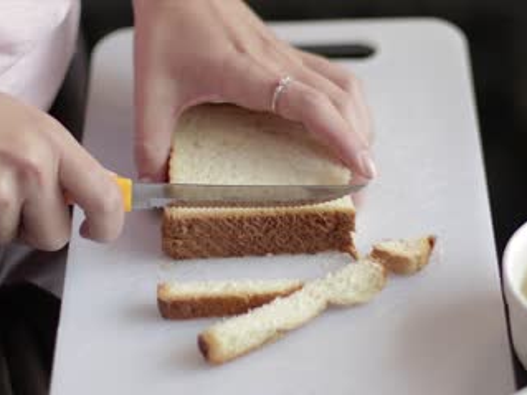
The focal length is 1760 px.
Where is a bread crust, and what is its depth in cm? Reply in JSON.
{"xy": [256, 232], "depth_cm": 92.2}
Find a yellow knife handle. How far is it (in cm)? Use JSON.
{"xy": [124, 192], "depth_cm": 89.7}
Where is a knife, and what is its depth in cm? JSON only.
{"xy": [227, 195], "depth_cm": 91.6}
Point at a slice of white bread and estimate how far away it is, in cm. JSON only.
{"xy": [253, 164], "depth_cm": 95.1}
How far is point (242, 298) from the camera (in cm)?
89.4
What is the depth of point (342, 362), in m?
0.879
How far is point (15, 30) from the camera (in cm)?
96.7
